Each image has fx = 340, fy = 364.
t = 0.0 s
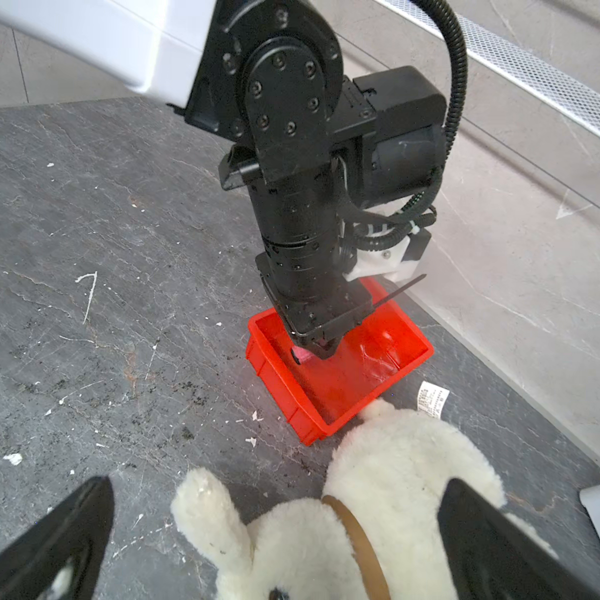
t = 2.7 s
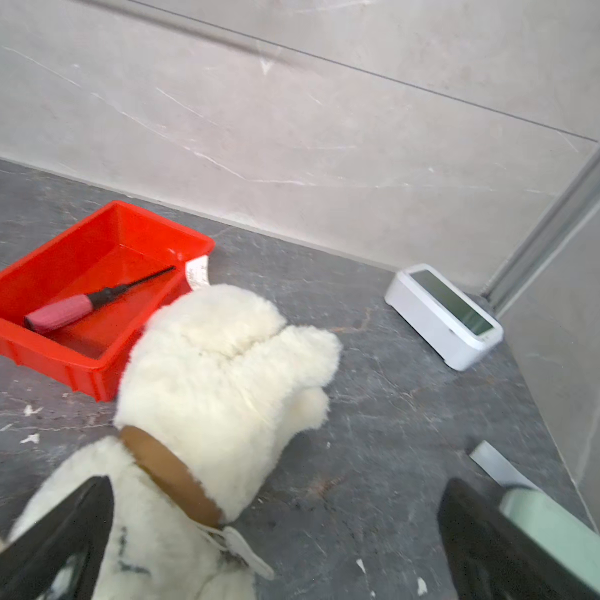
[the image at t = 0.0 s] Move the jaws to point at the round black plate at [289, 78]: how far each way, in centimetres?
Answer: 0.5 cm right, 10.0 cm up
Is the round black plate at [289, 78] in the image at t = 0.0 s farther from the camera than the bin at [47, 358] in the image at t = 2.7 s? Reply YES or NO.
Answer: NO
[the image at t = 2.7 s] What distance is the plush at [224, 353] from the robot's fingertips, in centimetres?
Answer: roughly 14.1 cm
